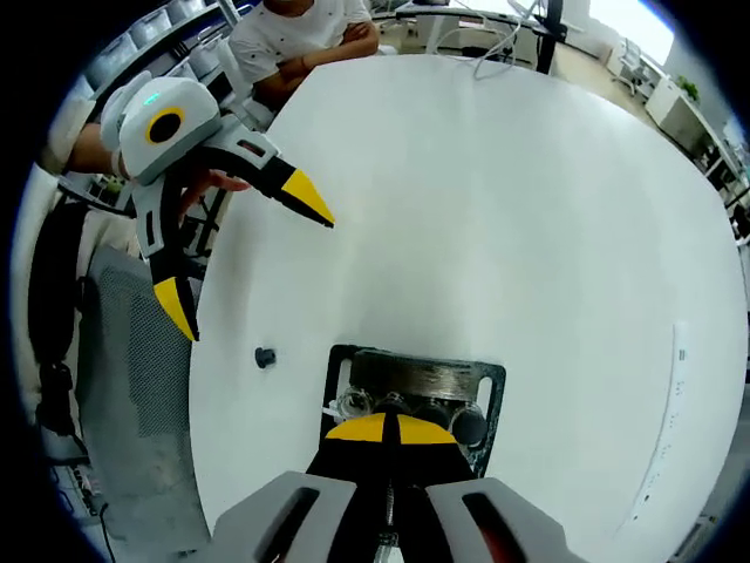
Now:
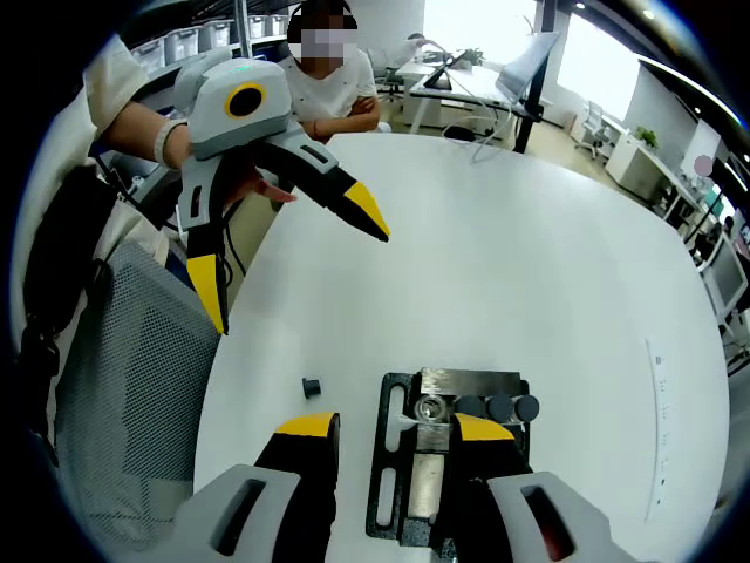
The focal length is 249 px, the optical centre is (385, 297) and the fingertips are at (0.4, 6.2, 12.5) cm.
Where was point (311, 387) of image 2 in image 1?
[264, 357]
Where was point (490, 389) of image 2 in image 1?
[437, 387]
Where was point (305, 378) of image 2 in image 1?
[261, 348]
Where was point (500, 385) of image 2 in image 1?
[450, 382]
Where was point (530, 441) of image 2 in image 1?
[494, 438]
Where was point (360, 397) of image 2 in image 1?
[312, 367]
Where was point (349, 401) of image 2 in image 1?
[305, 370]
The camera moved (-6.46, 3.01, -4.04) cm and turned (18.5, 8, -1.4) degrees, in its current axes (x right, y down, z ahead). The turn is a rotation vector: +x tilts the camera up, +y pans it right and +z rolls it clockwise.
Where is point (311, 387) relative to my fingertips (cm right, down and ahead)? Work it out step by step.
Match in image 1: (264, 357)
Lens distortion: too large to triangulate
Depth ≈ 19.2 cm
Right of the camera ≈ -6.2 cm
Down from the camera ≈ 7.5 cm
Offset = (right, down, depth) - fingertips = (-6.2, 7.5, 19.2) - (0.4, 6.2, 12.5) = (-6.6, 1.3, 6.7) cm
Is that point where the fingertips would close? no
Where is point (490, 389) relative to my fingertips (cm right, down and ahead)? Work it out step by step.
Match in image 1: (437, 387)
Lens distortion: significant, but it mostly cancels in the depth
Corrected for the turn = (437, 387) rotated by (-18.5, -8, 1.4) degrees = (404, 492)
Disparity in y = 492 - 389 = 103 px
Pixels from centre = 492 - 297 = 195 px
Depth = (focal length × move down - pixels from centre × move ahead) / disparity = (249 × 3.01 - 195 × (-4.04)) / 103 = (749.49 - (-787.8)) / 103 = 1537.29 / 103 = 14.9 cm
Right of the camera ≈ 7.1 cm
Down from the camera ≈ 6.3 cm
Offset = (right, down, depth) - fingertips = (7.1, 6.3, 14.9) - (0.4, 6.2, 12.5) = (6.7, 0.1, 2.4) cm
Is that point where the fingertips would close? no
